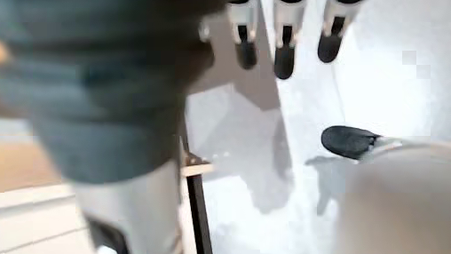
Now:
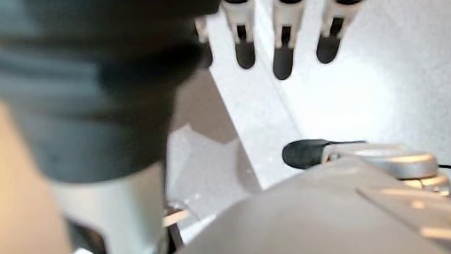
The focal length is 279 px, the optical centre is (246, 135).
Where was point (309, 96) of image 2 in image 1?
[366, 82]
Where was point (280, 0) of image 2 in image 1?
on the gripper
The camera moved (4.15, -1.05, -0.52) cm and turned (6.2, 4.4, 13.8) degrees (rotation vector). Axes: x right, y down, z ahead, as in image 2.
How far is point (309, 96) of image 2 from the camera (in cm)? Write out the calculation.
Match in image 1: (366, 82)
Lens distortion: small
Without the rotation = (366, 82) rotated by (-6.2, -4.4, -13.8) degrees = (328, 90)
Parallax in x = 328 - 309 = 19 px
Pixels from centre = 328 - 246 = 82 px
Depth = (focal length · move right - pixels from centre · move ahead) / parallax = (279 · 4.15 - 82 · (-0.52)) / 19 = (1157.85 - (-42.64)) / 19 = 1200.49 / 19 = 63.2 cm
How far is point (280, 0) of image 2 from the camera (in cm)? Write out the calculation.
Match in image 1: it moves with the camera, so can't triangulate
Depth by eye ≈ 14.3 cm
